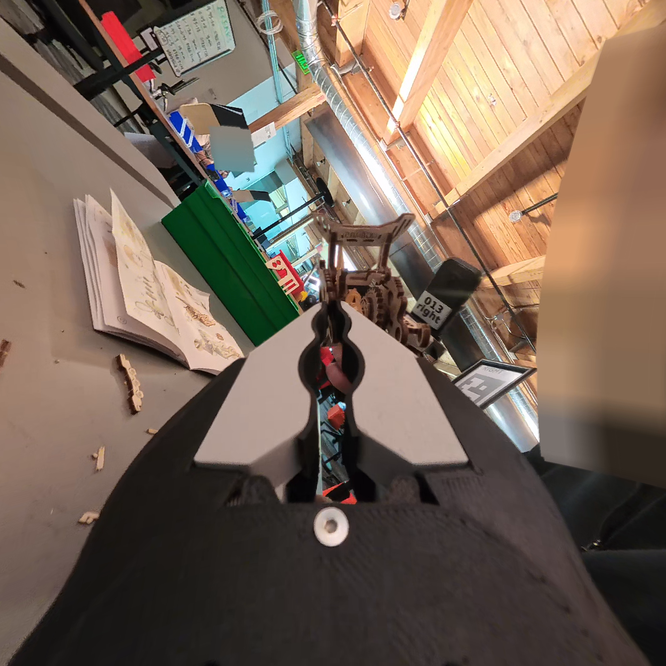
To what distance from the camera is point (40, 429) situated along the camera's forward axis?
0.381 feet

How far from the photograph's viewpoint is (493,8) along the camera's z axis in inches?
90.63

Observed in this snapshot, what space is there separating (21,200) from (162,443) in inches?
9.44

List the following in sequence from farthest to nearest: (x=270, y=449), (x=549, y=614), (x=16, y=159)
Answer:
(x=16, y=159) > (x=270, y=449) > (x=549, y=614)

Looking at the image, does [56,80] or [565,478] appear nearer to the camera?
[565,478]

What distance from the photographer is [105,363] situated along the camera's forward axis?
169 mm

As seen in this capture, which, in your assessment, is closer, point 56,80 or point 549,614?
point 549,614

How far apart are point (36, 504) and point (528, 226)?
4103mm

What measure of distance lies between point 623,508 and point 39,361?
42.5cm

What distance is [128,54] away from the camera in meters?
1.821

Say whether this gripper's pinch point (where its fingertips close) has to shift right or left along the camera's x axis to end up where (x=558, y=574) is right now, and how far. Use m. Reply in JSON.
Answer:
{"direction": "right", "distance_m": 0.037}

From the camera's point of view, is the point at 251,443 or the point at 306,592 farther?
the point at 251,443

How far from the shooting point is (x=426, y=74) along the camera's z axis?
2.971 m

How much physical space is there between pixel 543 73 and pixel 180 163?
118.60 inches

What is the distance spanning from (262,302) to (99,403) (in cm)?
36.1

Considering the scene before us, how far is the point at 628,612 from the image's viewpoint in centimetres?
16.9

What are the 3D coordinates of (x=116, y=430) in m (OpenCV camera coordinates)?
(-0.114, 0.051, 0.147)

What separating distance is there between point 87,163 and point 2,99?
8.4 centimetres

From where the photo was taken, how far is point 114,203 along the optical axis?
249 millimetres

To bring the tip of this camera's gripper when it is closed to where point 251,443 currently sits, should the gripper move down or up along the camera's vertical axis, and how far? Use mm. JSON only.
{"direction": "down", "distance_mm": 42}

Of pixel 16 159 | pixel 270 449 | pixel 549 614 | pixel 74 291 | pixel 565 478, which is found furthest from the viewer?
pixel 565 478

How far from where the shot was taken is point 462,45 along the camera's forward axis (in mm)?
2691

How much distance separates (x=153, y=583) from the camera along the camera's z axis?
4.3 cm

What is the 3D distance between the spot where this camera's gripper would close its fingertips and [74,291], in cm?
17.2

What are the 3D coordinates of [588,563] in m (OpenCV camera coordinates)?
(0.189, 0.171, 0.207)

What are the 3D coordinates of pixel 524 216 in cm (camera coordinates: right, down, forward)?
(218.3, -132.2, 318.3)

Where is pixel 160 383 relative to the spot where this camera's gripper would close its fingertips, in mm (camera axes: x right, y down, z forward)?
(-126, 52, 53)
